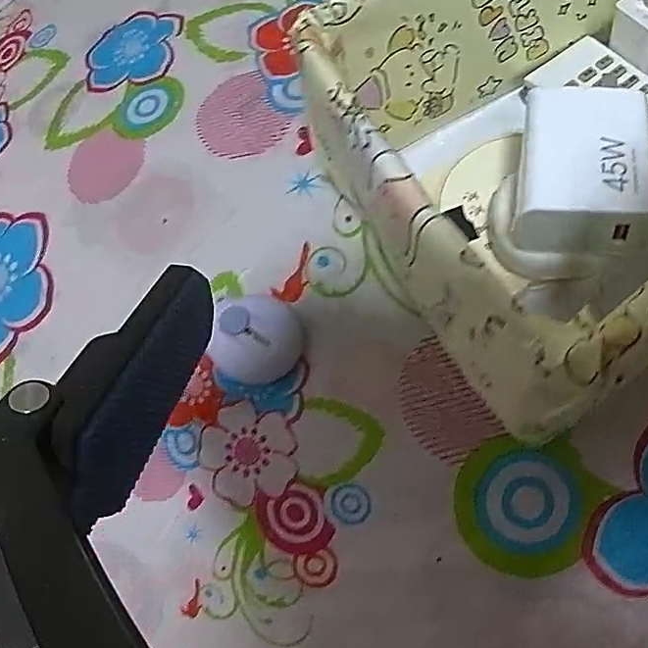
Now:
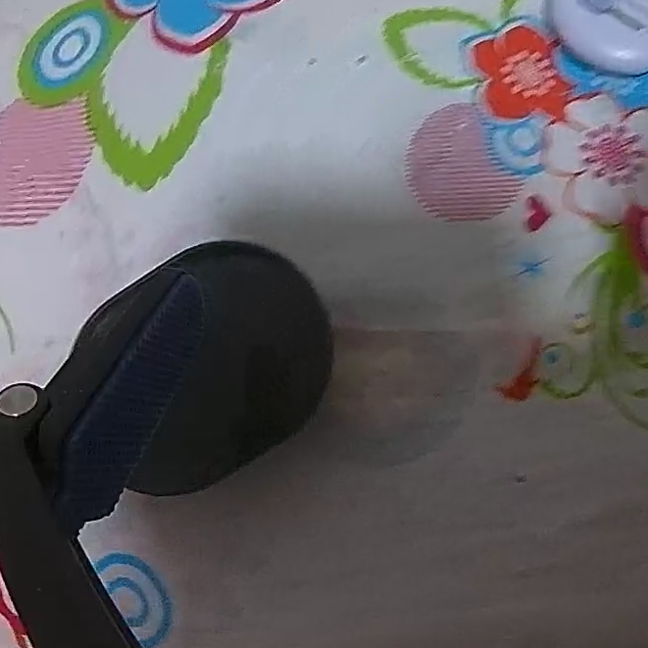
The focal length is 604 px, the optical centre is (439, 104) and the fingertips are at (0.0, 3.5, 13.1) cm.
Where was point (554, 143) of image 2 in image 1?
[205, 445]
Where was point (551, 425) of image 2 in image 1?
[209, 639]
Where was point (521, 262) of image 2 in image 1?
[186, 530]
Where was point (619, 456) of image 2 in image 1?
out of view
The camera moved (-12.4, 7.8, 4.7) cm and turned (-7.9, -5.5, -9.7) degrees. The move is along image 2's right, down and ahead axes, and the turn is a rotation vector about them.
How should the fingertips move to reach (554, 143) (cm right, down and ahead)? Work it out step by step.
Same point in image 1: (205, 445)
Lens distortion: too large to triangulate
Depth by eye: about 17.6 cm
Right of the camera = (x - centre x) * depth / focal length = (554 - 439) * 17.6 / 604 = 3.4 cm
Down from the camera = (y - centre y) * depth / focal length = (143 - 104) * 17.6 / 604 = 1.1 cm
Offset = (right, down, depth) - fingertips = (3.4, 1.1, 17.6) - (0.0, 3.5, 13.1) = (3.4, -2.4, 4.5) cm
Is that point where the fingertips would close? no
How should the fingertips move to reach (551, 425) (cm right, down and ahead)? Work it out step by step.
Same point in image 1: (209, 639)
Lens distortion: too large to triangulate
Depth by eye: about 12.9 cm
Right of the camera: about 2.7 cm
Down from the camera: about 7.7 cm
Offset = (right, down, depth) - fingertips = (2.7, 7.7, 12.9) - (0.0, 3.5, 13.1) = (2.7, 4.2, -0.2) cm
Is that point where the fingertips would close? no
